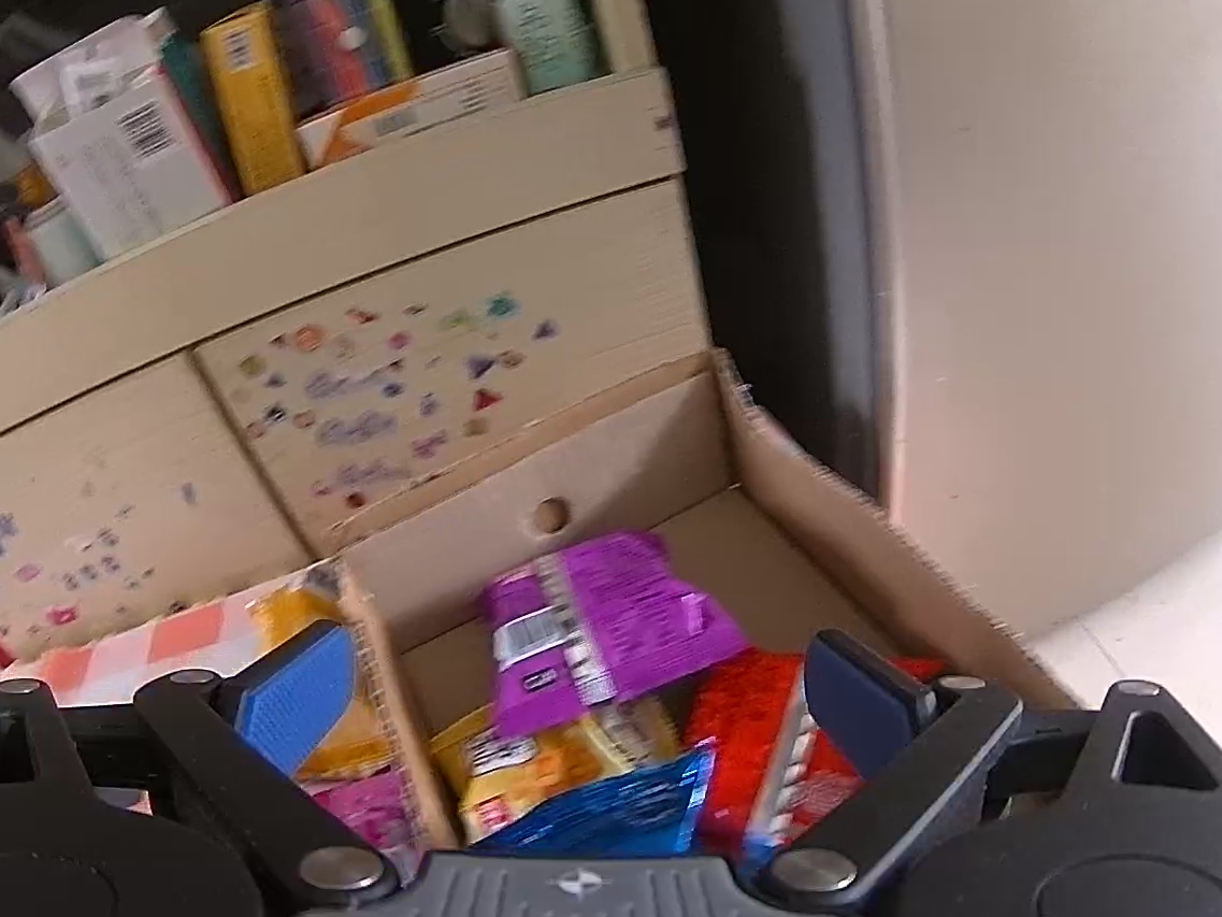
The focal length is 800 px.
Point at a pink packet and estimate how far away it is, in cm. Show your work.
Position in the image: (592, 625)
Edge pixels: (496, 660), (695, 589)
Span in the image = sqrt((695 - 496)**2 + (660 - 589)**2) = 211 px
Physical span ~ 7.9 cm
Depth = focal length * physical span / span in the image = 800 * 7.9 / 211 = 30.0 cm
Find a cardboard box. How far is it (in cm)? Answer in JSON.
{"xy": [473, 86], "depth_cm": 37.0}
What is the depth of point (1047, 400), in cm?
39.8
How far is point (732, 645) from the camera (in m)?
0.276
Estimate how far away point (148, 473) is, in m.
0.408
